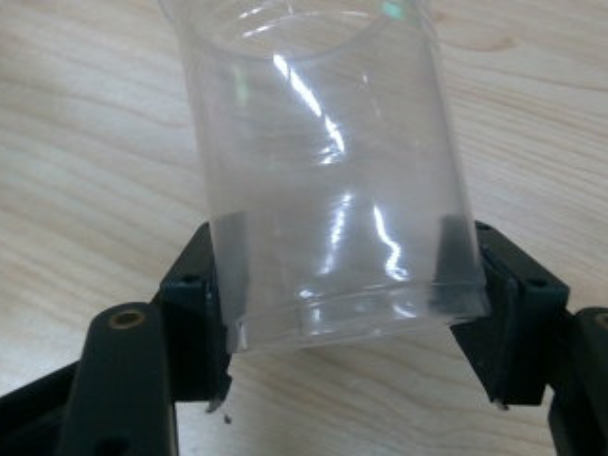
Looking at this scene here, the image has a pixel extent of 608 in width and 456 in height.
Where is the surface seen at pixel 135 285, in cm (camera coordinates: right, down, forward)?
(-6.0, 2.1, 14.6)

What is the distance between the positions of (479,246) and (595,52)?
0.546 ft

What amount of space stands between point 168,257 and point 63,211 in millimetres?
42

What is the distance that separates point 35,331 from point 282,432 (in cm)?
9.1

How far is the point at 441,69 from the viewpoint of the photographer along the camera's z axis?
176 millimetres

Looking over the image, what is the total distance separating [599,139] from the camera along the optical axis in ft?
0.586

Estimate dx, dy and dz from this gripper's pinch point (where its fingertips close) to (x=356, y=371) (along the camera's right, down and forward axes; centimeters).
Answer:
(1.0, 4.4, 3.3)

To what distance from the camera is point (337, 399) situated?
143 millimetres

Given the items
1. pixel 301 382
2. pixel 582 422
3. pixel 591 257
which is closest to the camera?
pixel 582 422

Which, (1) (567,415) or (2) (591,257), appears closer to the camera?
(1) (567,415)

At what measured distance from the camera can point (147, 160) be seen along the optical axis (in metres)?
0.159

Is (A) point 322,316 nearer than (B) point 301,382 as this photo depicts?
Yes

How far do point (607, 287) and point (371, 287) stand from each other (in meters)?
0.142

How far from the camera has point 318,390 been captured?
14.3cm

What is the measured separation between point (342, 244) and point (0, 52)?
0.175 metres

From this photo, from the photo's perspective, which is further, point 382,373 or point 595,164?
point 595,164

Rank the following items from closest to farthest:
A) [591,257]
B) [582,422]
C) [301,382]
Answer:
[582,422]
[301,382]
[591,257]

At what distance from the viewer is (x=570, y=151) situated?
0.577 ft

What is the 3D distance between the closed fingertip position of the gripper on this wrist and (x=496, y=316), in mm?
46

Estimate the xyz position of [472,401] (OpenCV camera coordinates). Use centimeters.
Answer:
(6.0, 6.2, 14.6)

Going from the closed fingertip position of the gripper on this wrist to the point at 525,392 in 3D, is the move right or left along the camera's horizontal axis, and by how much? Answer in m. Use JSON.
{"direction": "right", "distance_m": 0.033}

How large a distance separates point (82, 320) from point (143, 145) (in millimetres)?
68

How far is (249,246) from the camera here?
0.075 m

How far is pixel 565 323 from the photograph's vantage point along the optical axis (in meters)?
0.071

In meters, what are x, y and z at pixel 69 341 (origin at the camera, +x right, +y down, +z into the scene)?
(-0.080, 0.039, 0.140)

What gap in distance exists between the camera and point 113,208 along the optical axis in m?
0.153

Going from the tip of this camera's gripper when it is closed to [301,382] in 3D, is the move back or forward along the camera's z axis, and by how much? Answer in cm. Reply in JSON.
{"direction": "forward", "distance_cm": 3.1}
